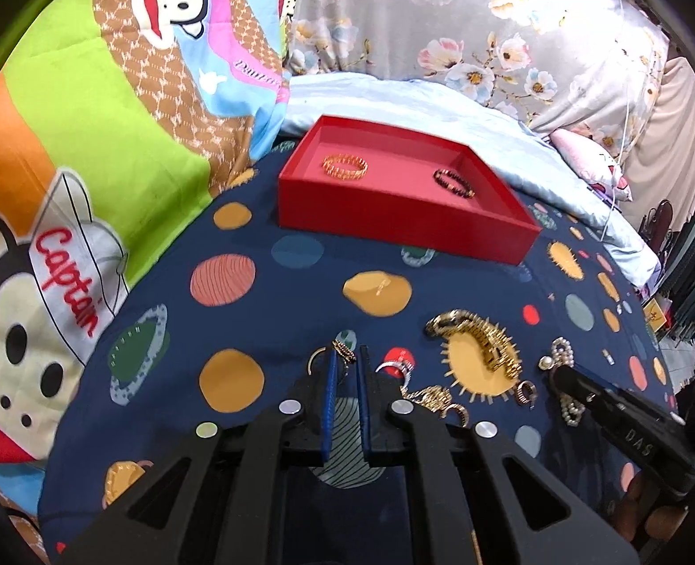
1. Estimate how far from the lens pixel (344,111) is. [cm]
43.6 centimeters
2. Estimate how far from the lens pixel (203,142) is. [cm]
24.6 centimeters
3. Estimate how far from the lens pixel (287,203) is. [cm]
20.9 centimeters
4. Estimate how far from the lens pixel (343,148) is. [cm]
37.8 centimeters
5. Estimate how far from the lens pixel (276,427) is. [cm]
6.7 centimeters
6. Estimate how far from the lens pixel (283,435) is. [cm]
6.7 centimeters
